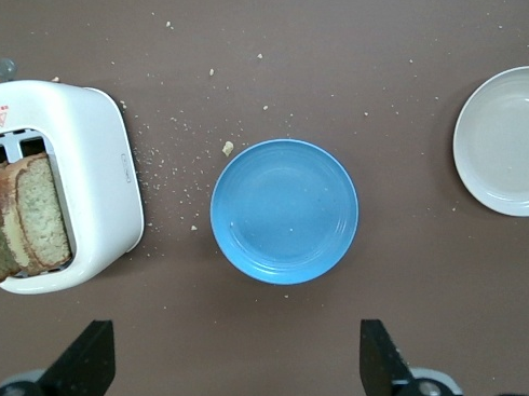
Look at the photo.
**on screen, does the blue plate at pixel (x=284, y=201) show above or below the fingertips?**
above

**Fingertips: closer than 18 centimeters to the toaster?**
no

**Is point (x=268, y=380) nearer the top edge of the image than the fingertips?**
no

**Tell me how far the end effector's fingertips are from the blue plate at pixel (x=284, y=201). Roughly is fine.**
approx. 42 centimeters

